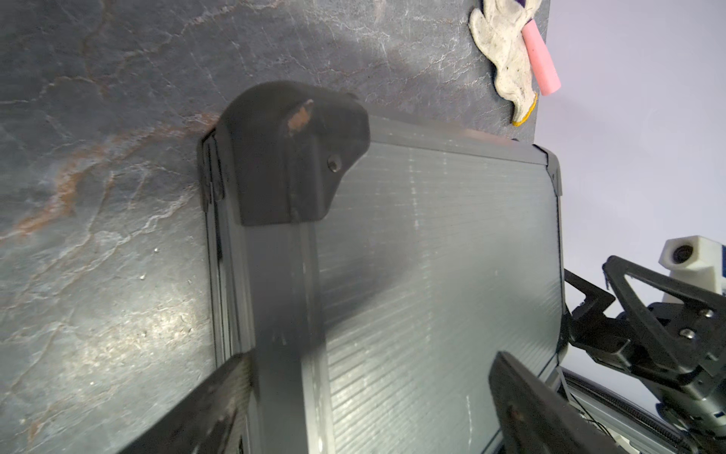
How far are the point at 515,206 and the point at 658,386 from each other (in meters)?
0.166

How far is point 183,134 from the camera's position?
0.148 m

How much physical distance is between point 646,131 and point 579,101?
106 millimetres

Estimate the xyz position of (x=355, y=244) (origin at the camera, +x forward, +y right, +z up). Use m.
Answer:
(0.100, -0.004, -0.008)

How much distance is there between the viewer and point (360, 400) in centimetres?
10.1

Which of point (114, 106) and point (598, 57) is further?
point (598, 57)

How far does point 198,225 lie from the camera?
161 millimetres

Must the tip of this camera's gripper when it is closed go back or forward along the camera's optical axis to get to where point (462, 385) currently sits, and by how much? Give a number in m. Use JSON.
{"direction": "forward", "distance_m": 0.055}

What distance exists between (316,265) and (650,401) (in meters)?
0.748

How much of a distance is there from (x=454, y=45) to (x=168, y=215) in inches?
12.16

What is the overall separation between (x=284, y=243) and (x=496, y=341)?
0.551 feet

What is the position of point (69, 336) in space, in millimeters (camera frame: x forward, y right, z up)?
(134, -157, -56)

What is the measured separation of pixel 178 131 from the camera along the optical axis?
0.146 meters

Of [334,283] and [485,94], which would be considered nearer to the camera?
[334,283]

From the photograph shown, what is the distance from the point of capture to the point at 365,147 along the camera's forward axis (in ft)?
0.337

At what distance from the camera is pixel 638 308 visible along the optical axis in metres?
0.177

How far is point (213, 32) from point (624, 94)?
57.8 centimetres

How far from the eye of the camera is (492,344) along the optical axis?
176 millimetres

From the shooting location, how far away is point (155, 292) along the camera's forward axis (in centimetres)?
15.4

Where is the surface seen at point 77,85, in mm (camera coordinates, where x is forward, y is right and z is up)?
(120, -137, 61)

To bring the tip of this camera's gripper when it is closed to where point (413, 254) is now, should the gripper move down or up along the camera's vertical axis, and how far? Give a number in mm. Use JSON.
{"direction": "up", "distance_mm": 36}

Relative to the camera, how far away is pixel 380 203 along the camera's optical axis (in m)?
0.109

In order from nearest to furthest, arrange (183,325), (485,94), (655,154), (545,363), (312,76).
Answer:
(183,325) → (312,76) → (545,363) → (485,94) → (655,154)

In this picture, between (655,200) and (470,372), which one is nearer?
(470,372)

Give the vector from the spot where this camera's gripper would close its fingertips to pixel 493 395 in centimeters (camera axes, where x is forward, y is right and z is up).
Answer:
(0.3, 4.9, -1.2)

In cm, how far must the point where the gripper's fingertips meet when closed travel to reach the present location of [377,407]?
2.5

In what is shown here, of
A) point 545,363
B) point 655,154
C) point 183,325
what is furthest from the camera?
point 655,154
